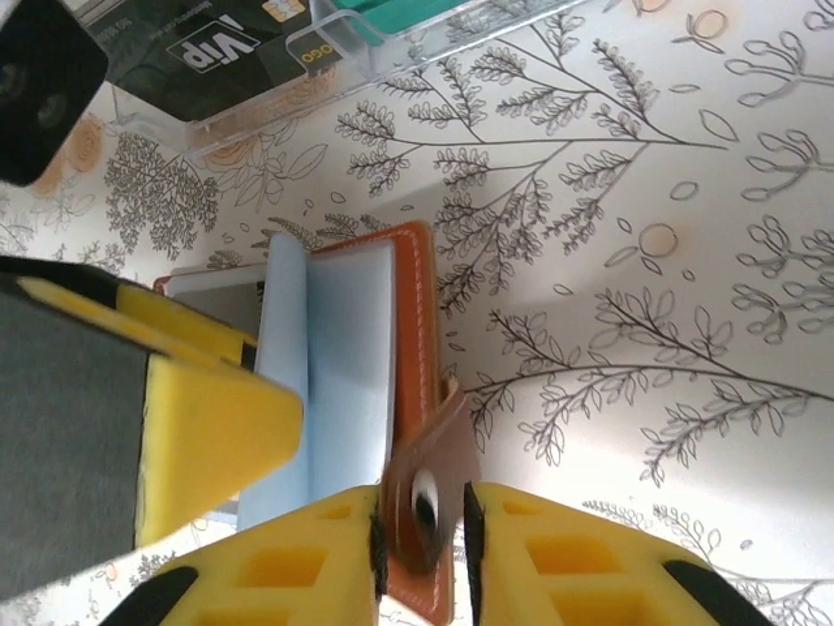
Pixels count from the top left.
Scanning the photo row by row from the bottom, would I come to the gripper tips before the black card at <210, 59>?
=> yes
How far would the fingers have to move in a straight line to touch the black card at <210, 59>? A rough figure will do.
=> approximately 7 inches
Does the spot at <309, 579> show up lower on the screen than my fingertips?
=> yes
